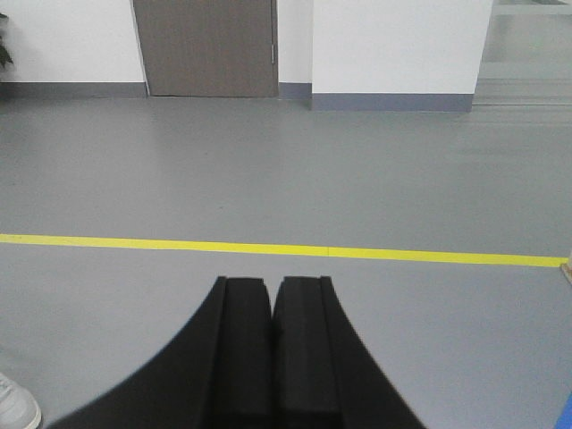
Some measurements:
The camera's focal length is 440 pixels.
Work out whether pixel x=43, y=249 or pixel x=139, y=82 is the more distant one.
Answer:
pixel x=139, y=82
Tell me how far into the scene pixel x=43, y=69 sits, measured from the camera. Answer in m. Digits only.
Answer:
3.06
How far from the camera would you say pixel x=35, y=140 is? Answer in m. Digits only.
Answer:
2.49
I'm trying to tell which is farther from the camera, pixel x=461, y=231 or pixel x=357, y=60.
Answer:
pixel x=357, y=60
